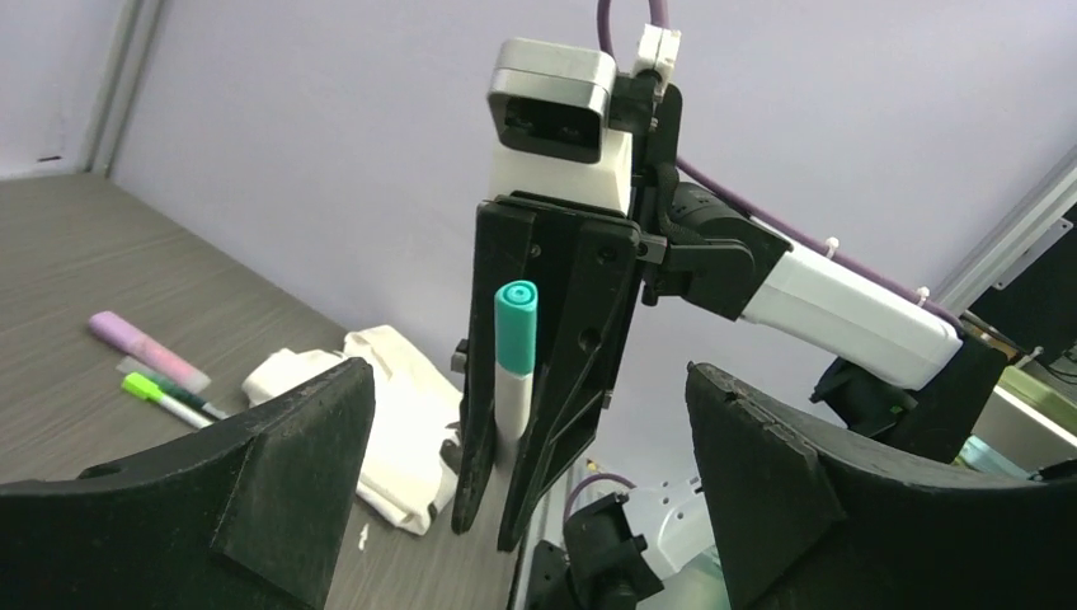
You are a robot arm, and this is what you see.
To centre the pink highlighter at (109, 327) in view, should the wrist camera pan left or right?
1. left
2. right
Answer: 1.
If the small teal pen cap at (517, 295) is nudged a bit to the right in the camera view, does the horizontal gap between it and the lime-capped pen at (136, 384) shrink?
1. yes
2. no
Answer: 2.
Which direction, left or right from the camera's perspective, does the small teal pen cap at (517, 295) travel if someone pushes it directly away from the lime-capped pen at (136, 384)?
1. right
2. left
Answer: 1.
